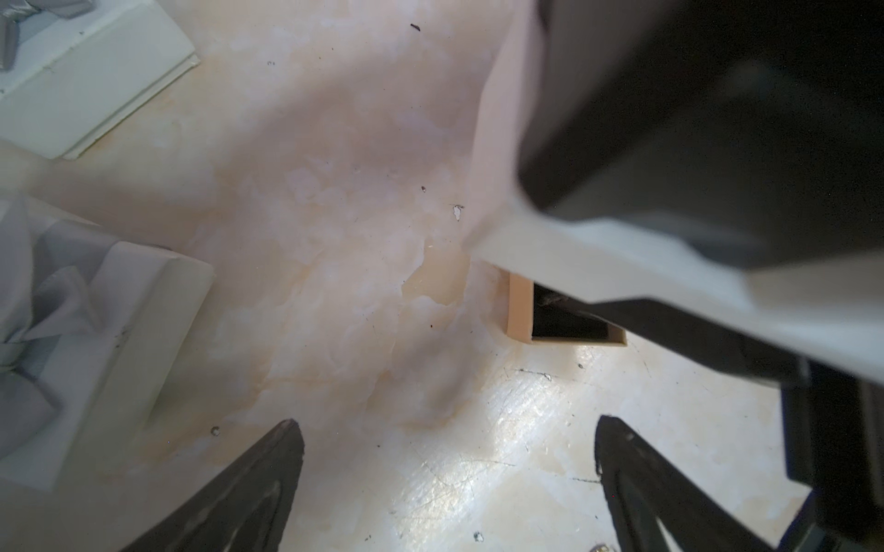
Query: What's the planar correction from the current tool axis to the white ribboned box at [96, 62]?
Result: Left by 137 mm, up by 99 mm.
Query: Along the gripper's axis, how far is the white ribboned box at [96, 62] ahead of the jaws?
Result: 79 mm.
